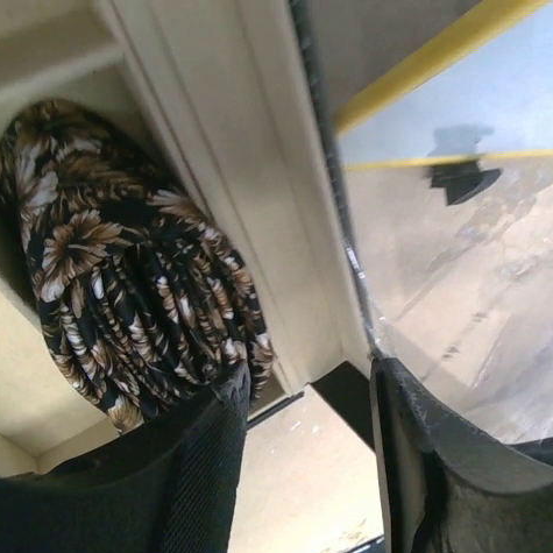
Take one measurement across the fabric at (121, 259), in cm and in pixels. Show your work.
Actual span ≈ 4.8 cm
Endpoints: (34, 291), (212, 226)
Span in the image = sqrt((212 - 34)^2 + (291 - 226)^2) = 189 px
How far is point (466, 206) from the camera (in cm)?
30.3
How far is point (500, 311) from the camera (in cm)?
40.4
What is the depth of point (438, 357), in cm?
39.4
